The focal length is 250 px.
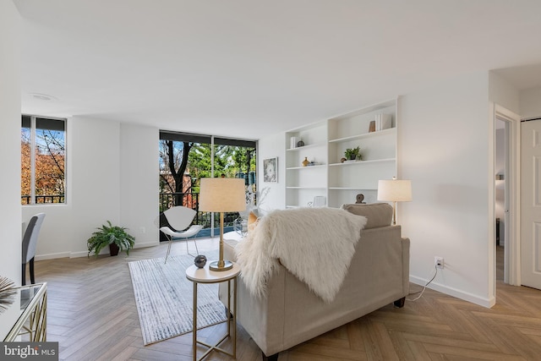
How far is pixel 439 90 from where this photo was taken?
2838mm

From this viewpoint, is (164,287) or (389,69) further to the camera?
(164,287)

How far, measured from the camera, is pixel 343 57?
2.23 meters

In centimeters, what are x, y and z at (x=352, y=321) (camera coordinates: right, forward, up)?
(73, 222, -127)

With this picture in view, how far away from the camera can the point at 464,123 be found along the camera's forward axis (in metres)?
2.64

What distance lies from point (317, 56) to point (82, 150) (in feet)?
13.9

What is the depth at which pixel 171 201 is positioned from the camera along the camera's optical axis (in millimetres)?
5535

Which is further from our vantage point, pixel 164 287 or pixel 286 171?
pixel 286 171

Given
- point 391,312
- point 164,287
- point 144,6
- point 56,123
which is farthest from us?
point 56,123

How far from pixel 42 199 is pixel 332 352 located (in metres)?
5.10

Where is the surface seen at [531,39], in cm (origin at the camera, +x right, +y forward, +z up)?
(205, 195, 111)

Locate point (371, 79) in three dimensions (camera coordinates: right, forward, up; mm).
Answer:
(1099, 2695, 1103)

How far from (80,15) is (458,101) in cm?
348

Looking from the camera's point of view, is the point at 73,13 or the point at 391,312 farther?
the point at 391,312

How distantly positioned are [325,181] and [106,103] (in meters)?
3.70

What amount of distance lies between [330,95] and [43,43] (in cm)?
287

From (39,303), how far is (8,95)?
127cm

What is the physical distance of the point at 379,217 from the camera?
2.25 meters

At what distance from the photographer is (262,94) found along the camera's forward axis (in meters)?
3.15

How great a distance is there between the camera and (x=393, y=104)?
134 inches

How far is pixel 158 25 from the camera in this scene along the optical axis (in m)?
1.78

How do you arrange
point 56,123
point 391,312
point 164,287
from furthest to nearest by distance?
point 56,123 > point 164,287 > point 391,312

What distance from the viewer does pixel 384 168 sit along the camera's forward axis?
11.9ft
